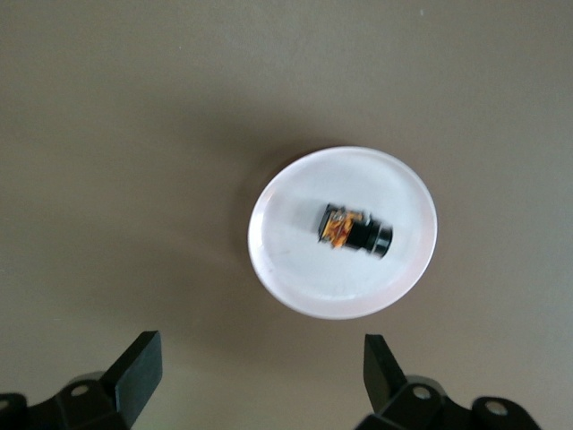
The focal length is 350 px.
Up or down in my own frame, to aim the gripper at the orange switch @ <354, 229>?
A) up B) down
A
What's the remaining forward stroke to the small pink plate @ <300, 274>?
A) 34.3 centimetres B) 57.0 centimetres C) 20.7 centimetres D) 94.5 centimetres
C
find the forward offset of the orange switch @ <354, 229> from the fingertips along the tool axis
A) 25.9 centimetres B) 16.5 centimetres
B
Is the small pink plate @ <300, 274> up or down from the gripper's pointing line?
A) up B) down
B
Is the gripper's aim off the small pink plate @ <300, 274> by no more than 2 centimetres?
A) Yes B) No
B
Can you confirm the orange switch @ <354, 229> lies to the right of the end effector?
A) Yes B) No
A
